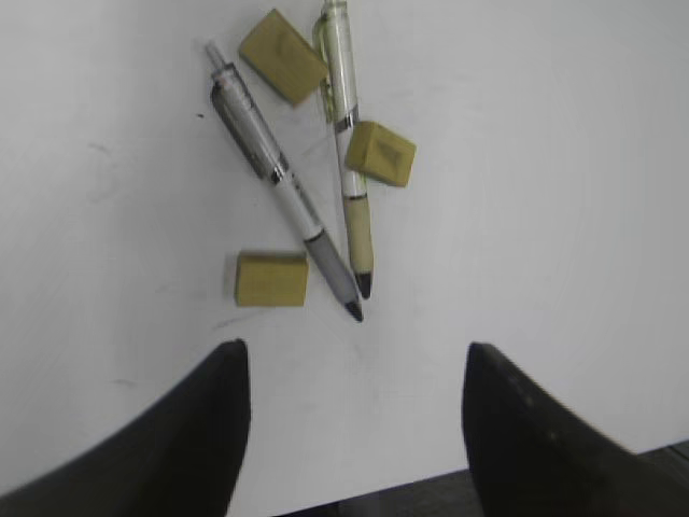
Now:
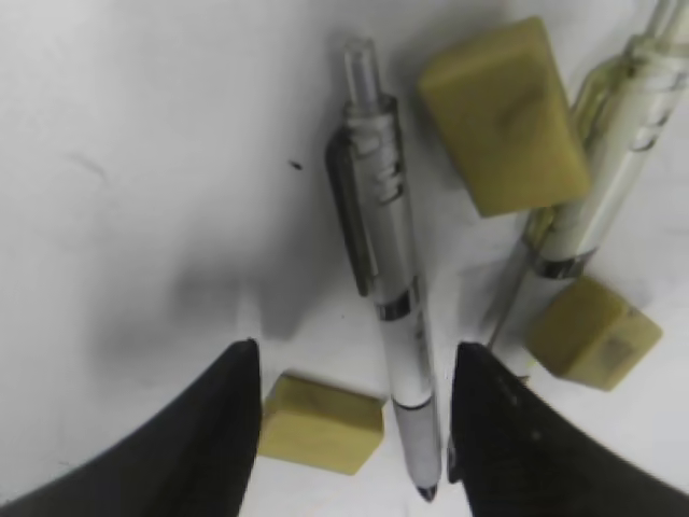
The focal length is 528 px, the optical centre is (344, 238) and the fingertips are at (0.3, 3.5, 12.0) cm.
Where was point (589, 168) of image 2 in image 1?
[326, 64]
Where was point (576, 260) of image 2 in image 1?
[349, 114]
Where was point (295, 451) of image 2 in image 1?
[262, 295]
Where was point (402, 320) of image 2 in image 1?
[284, 180]
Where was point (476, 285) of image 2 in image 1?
[318, 157]
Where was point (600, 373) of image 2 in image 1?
[389, 167]
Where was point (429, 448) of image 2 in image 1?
[336, 266]
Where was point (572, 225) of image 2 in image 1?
[338, 97]
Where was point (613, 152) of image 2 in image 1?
[334, 56]
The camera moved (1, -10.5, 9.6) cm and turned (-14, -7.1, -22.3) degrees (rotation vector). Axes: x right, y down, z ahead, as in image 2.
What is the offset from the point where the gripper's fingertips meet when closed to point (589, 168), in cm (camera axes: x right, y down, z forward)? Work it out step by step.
Match in image 1: (326, 64)
Lens distortion: small
With the camera's turn undone = (326, 64) rotated by (14, 7.1, 22.3) degrees = (496, -74)
Shift in y = -74 - 168 = -242 px
Pixels from centre = -74 - 238 = -312 px
Depth = (focal length * move down - pixels from centre * move ahead) / shift = (528 * (-10.5) - (-312) * 9.6) / (-242) = (-5544 - (-2995.2)) / (-242) = -2548.8 / (-242) = 10.5 cm
Right of the camera = (x - centre x) * depth / focal length = (589 - 344) * 10.5 / 528 = 4.9 cm
Down from the camera = (y - centre y) * depth / focal length = (168 - 238) * 10.5 / 528 = -1.4 cm
From the fingertips = (right, down, depth) - fingertips = (4.9, -1.4, 10.5) - (0.3, 3.5, 12.0) = (4.6, -4.9, -1.5) cm
Between the fingers? no
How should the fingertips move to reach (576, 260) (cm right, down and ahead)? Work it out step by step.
Match in image 1: (349, 114)
Lens distortion: small
With the camera's turn undone = (349, 114) rotated by (14, 7.1, 22.3) degrees = (496, -7)
Shift in y = -7 - 260 = -267 px
Pixels from centre = -7 - 238 = -245 px
Depth = (focal length * move down - pixels from centre * move ahead) / shift = (528 * (-10.5) - (-245) * 9.6) / (-267) = (-5544 - (-2352)) / (-267) = -3192 / (-267) = 12.0 cm
Right of the camera = (x - centre x) * depth / focal length = (576 - 344) * 12.0 / 528 = 5.3 cm
Down from the camera = (y - centre y) * depth / focal length = (260 - 238) * 12.0 / 528 = 0.5 cm
From the fingertips = (right, down, depth) - fingertips = (5.3, 0.5, 12.0) - (0.3, 3.5, 12.0) = (5.0, -3.0, 0.0) cm
Between the fingers? no
